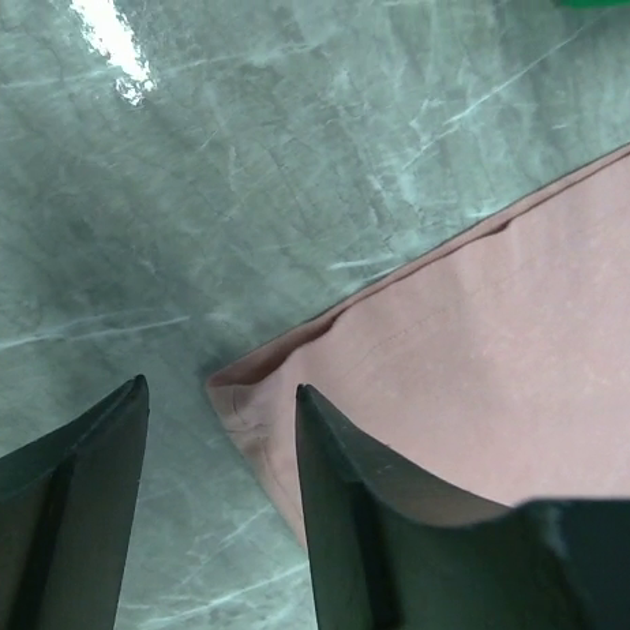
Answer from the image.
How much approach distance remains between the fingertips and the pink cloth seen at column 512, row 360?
0.052 m
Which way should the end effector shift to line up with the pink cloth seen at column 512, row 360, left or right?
right
